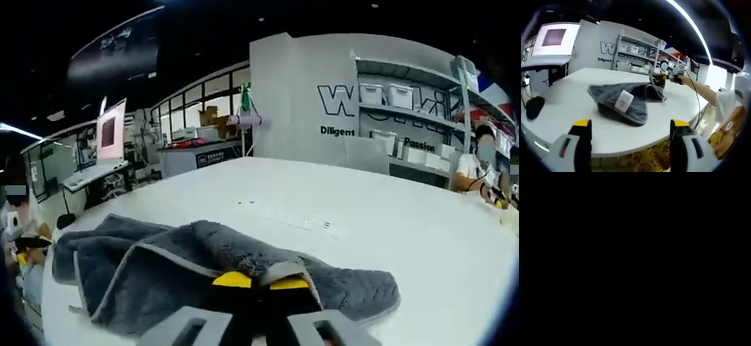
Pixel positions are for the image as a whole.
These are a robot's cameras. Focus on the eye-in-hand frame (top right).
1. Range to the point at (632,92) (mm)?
It's roughly 318 mm from the lens.
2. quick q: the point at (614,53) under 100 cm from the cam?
no
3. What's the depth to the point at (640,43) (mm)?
About 2626 mm.
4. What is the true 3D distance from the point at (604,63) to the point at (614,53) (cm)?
Straight line: 50.8 cm.
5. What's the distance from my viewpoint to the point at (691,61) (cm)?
It's roughly 158.5 cm from the lens.
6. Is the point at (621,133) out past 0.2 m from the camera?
no
